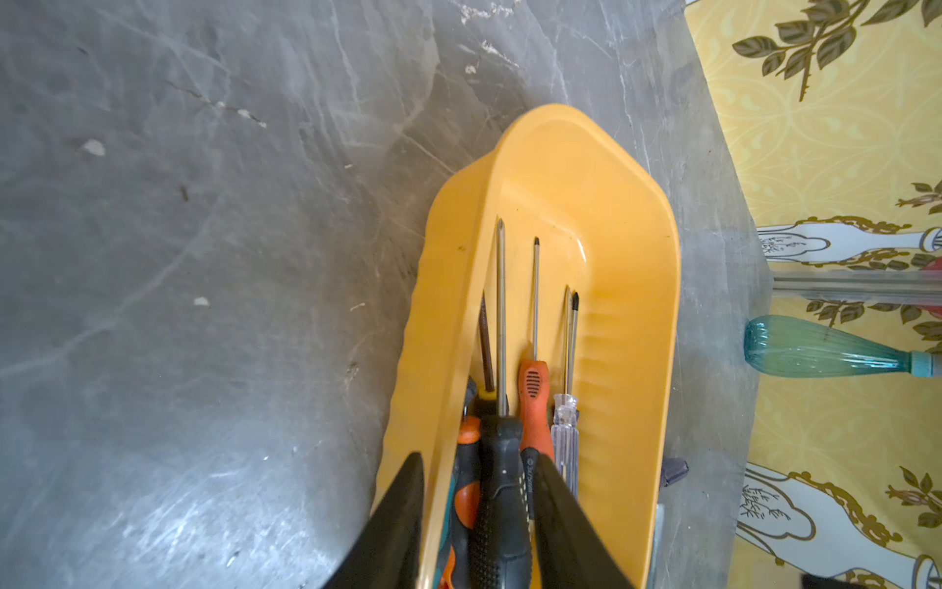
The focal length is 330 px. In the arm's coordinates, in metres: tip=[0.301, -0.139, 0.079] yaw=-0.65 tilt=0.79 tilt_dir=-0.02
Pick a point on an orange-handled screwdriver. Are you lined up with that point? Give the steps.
Orange-handled screwdriver: at (535, 371)
Going straight down, the gripper lands at: (440, 447)
Offset right in the image: about 0.099 m
Offset up in the image: about -0.004 m
Image right, in the arm's axes = (cos(yaw), sin(yaw)) = (cos(-0.65), sin(-0.65)) = (0.796, -0.605)
Image up, in the arm's axes = (-sin(yaw), cos(yaw)) = (0.605, 0.796)
Move = offset right * image right + offset up * image up = 0.099 * (0.796, -0.605) + (-0.004) * (0.605, 0.796) = (0.076, -0.063) m
New position = tip + move = (0.301, -0.139) + (0.076, -0.063) = (0.377, -0.202) m
Distance to move = sqrt(0.076^2 + (-0.063)^2) = 0.099 m
Lined up (within 0.02 m)? 0.099 >= 0.02, so no
